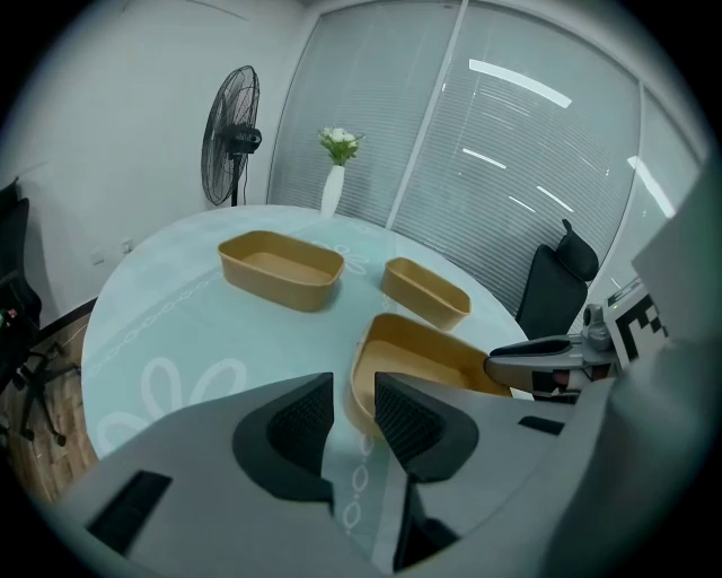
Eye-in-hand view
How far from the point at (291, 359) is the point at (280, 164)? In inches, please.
59.4 inches.
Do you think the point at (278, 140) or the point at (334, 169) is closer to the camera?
The point at (334, 169).
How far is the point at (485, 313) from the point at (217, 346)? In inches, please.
20.6 inches.
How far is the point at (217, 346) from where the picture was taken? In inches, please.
5.1 inches.
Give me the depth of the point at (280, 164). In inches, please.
42.6 inches.
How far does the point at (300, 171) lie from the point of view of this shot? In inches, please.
40.4 inches.
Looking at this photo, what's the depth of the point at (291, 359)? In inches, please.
5.8 inches.
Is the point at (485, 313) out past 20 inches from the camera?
Nope.
